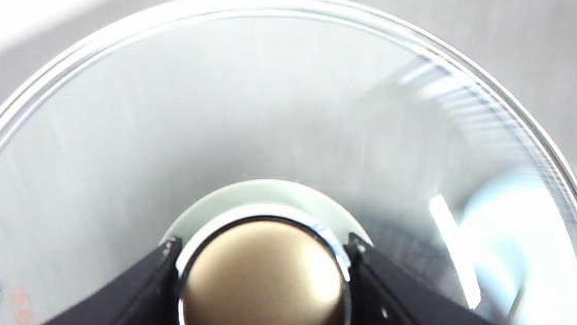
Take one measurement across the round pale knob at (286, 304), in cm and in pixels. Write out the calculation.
Real size ~ 3.5 cm
Edges: (183, 314), (343, 299)
Apparent size = sqrt((343 - 183)**2 + (314 - 299)**2) = 161 px
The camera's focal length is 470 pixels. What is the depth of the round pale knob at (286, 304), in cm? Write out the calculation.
Depth = focal length * real size / apparent size = 470 * 3.5 / 161 = 10.2 cm
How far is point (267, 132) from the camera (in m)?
0.523
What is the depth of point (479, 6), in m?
0.594
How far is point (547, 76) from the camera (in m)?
0.529
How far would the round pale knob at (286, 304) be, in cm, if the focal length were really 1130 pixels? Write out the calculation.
Depth = focal length * real size / apparent size = 1130 * 3.5 / 161 = 24.6 cm
